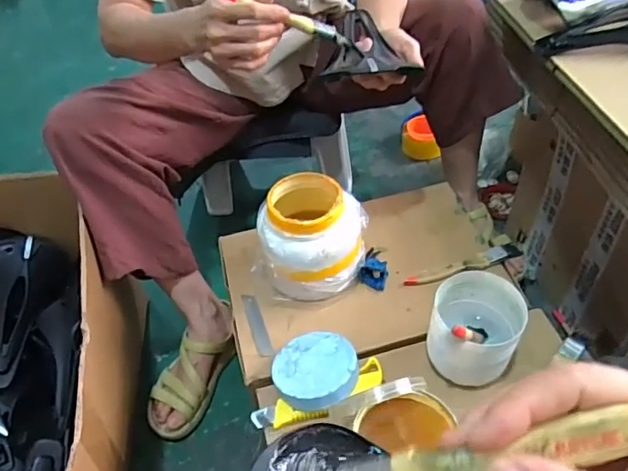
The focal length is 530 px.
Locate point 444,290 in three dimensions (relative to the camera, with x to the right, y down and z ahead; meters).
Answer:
(0.142, 0.060, 0.572)

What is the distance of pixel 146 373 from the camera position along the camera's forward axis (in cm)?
89.4

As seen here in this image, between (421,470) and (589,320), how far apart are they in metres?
0.735

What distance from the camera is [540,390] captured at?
198 mm

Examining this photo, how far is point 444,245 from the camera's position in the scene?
717 millimetres

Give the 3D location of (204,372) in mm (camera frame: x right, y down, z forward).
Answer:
(-175, 219, 837)

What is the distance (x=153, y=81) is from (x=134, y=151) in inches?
5.97

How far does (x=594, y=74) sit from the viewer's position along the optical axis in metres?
0.706

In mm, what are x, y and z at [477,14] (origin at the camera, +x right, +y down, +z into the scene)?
(226, -306, 727)

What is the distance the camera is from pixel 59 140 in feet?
2.189

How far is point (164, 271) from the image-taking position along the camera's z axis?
76.5 centimetres

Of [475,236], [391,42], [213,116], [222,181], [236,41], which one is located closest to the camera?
[236,41]

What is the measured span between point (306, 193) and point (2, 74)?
144.5 centimetres

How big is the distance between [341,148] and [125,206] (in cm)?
49.2

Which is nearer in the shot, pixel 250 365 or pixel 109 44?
pixel 250 365

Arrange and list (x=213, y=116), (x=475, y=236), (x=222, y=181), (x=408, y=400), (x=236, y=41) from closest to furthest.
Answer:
(x=408, y=400) < (x=236, y=41) < (x=475, y=236) < (x=213, y=116) < (x=222, y=181)

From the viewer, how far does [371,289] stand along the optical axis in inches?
27.11

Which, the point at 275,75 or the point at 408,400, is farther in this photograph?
the point at 275,75

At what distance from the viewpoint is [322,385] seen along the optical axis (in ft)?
1.840

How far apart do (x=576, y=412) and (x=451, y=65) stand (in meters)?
0.663

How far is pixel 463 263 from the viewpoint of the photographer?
27.07 inches

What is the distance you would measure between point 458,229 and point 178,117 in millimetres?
443
